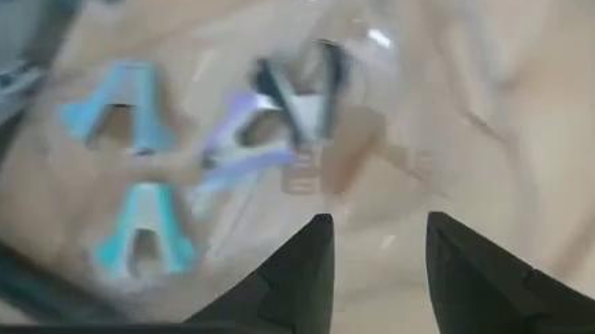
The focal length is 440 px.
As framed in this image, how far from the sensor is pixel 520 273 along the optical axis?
70mm

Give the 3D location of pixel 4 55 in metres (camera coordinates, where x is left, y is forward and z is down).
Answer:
(0.179, 0.288, -0.069)

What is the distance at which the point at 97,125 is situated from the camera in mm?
261

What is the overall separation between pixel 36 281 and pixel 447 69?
0.273 m

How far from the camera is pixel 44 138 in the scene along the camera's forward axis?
289mm

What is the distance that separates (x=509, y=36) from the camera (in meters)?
0.244

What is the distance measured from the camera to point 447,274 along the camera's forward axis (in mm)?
86

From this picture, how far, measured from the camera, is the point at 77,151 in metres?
0.287

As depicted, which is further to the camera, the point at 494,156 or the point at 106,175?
the point at 106,175

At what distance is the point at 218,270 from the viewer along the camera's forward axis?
0.277m

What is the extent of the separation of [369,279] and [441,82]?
4.93 inches

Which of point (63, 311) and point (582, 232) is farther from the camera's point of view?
point (63, 311)

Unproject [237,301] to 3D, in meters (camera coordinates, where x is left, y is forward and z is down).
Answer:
(0.008, 0.064, 0.019)

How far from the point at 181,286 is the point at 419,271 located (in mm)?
146

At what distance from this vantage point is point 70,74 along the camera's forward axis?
0.283m

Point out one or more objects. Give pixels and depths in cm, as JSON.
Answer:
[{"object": "tray", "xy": [359, 32], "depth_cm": 25.6}]

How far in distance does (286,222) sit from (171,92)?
10.5 centimetres
